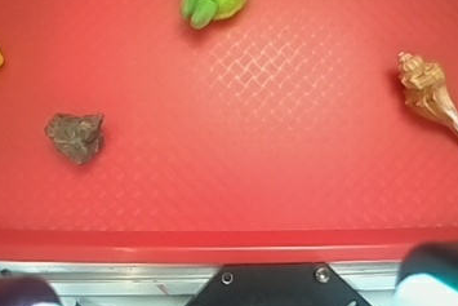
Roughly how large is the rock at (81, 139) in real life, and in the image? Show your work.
Real size ~ 3.2 cm
Edge pixels: (49, 139), (102, 139)
Size in the image = 102 - 49 = 53 px
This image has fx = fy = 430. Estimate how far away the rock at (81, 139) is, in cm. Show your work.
Depth = focal length * real size / size in the image = 430 * 3.2 / 53 = 26.0 cm
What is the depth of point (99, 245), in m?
0.27
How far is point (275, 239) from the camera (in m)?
0.28
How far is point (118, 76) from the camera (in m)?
0.29
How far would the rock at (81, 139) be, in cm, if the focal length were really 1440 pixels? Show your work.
Depth = focal length * real size / size in the image = 1440 * 3.2 / 53 = 86.9 cm
